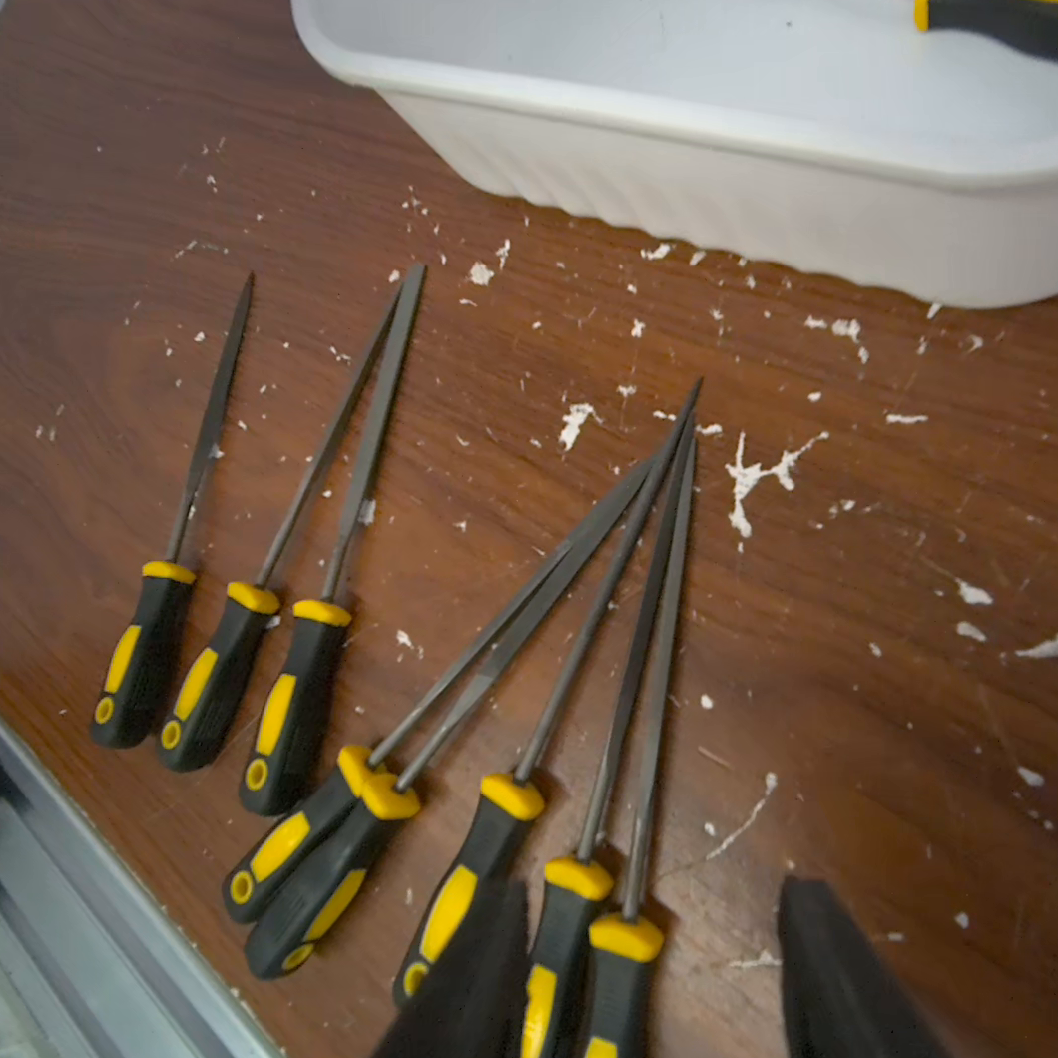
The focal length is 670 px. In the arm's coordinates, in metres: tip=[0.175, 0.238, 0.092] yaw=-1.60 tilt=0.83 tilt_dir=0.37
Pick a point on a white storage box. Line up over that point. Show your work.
White storage box: at (1029, 178)
Spot straight below the gripper: (749, 853)
Error right in the picture: about 0.065 m
Error up in the picture: about 0.105 m
Picture right, in the arm's axes = (cos(yaw), sin(yaw)) = (cos(-1.60), sin(-1.60)) = (-0.029, -1.000)
Picture up, in the arm's axes = (-sin(yaw), cos(yaw)) = (1.000, -0.029)
Move = error right * picture right + error up * picture up = 0.065 * (-0.029, -1.000) + 0.105 * (1.000, -0.029) = (0.103, -0.068) m
Target = tip + move = (0.175, 0.238) + (0.103, -0.068) = (0.278, 0.170) m
Distance to move = sqrt(0.103^2 + (-0.068)^2) = 0.123 m
Lined up to begin with (within 0.02 m)? 0.123 >= 0.02, so no
